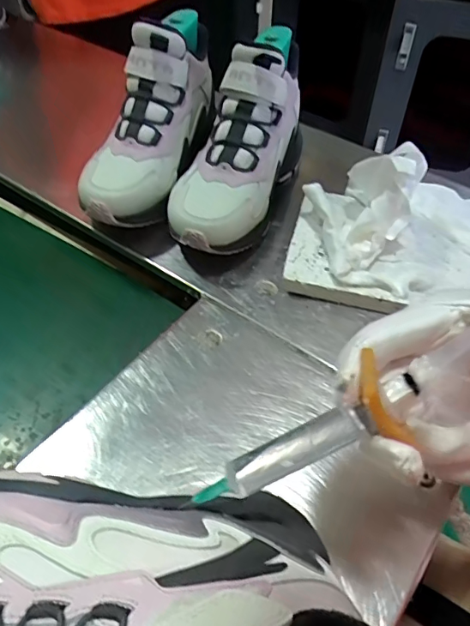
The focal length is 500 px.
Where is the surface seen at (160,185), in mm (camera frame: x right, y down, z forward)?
(-68, -116, 454)

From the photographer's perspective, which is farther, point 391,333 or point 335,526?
point 335,526

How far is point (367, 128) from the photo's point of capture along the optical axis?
1.667 m

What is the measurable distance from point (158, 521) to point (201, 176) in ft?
0.993

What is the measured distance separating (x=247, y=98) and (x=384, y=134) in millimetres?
1180

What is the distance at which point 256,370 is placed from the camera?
1.225 feet

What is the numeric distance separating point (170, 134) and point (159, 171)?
3.6cm

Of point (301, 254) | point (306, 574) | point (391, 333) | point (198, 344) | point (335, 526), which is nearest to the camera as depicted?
point (306, 574)

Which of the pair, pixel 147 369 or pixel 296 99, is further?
pixel 296 99

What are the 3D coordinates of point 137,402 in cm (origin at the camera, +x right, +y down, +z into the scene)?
(-6.9, 6.3, 35.2)

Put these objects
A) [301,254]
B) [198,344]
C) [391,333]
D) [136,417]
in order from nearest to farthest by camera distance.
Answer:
[391,333] → [136,417] → [198,344] → [301,254]

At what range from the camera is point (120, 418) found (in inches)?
13.54

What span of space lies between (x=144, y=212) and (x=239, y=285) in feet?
0.363

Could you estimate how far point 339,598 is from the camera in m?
0.190

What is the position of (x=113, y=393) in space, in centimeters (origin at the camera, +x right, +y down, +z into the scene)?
(-8.7, 5.7, 35.5)

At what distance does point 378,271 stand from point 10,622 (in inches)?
13.55

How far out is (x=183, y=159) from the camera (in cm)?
47.0

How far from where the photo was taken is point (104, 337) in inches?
16.92

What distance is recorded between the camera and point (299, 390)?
36.3 cm

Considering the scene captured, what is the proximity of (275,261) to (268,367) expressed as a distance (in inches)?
4.53

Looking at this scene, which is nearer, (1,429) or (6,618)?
(6,618)

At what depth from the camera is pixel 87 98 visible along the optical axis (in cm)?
73.9

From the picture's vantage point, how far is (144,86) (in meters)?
0.443
